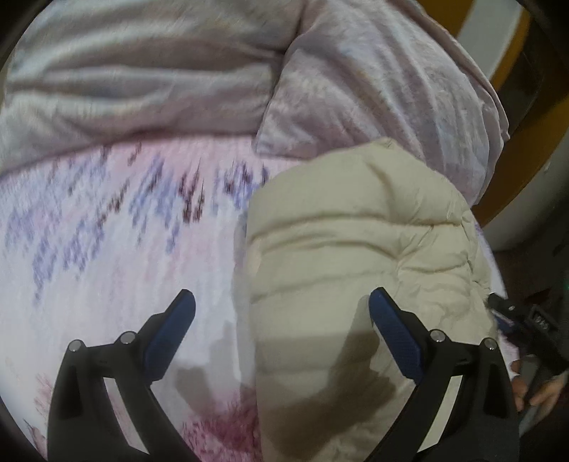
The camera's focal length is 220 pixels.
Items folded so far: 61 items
How much extra depth does the spot at x=229, y=52 have over the spot at x=169, y=270? Use cm.

4.0 cm

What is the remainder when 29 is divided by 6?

The remainder is 5

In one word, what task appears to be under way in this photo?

Folding

Which is more close to camera, the point @ x=177, y=78 or the spot at x=261, y=98?

The point @ x=177, y=78

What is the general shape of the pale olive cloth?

Roughly rectangular with rounded corners

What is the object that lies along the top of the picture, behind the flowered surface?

It is a shiny, wrinkled, silvery-grey fabric item resembling a pillow or cushion.

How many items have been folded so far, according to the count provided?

61 items

